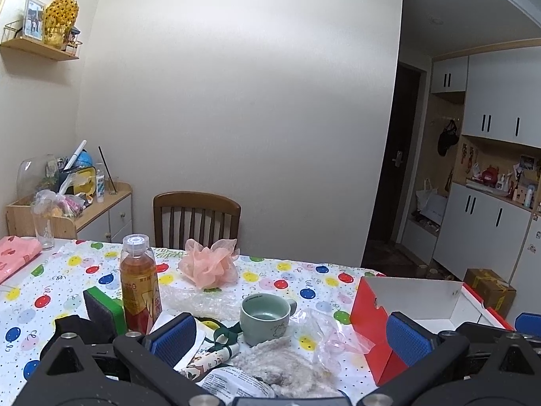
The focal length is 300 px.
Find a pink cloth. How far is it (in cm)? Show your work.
Position in the image: (207, 267)
Edge pixels: (178, 263), (234, 264)
Size in pixels = sqrt((234 - 178)^2 + (264 - 263)^2) = 56 px
Physical size ≈ 13.0 cm
Depth = focal length * physical size / size in pixels = 300 * 13.0 / 56 = 69.6 cm
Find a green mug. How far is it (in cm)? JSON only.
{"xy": [271, 308], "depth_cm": 54.2}
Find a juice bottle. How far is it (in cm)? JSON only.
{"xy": [139, 278], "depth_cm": 41.3}
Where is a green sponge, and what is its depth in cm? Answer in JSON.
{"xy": [104, 310], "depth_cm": 41.3}
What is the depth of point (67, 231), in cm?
75.2
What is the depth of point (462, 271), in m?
2.258
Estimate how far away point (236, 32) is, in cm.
112.4
